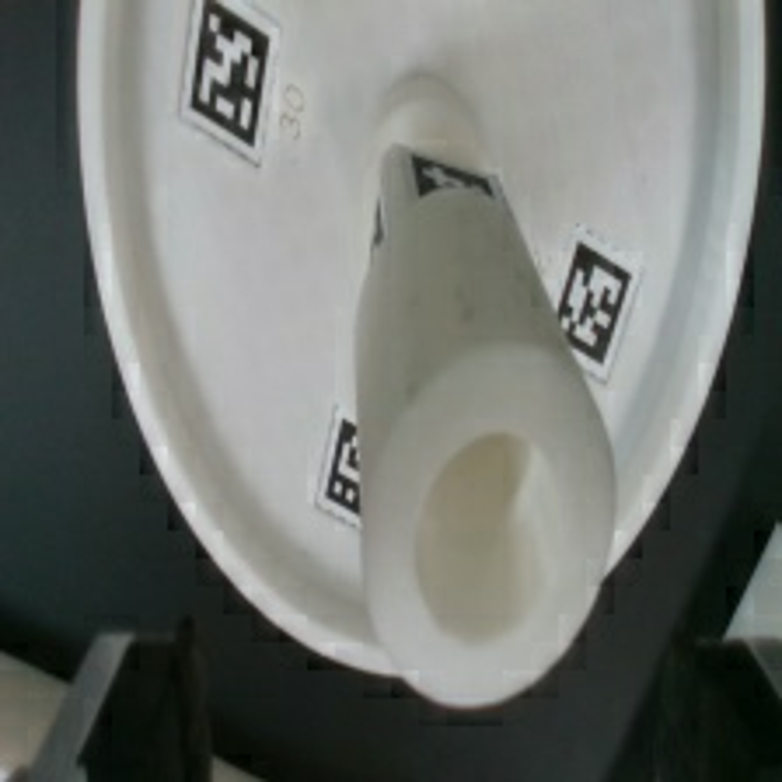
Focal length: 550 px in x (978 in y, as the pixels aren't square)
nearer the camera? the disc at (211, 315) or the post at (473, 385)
post
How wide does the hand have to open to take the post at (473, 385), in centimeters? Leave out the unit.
3.9
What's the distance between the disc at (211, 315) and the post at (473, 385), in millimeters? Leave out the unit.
129
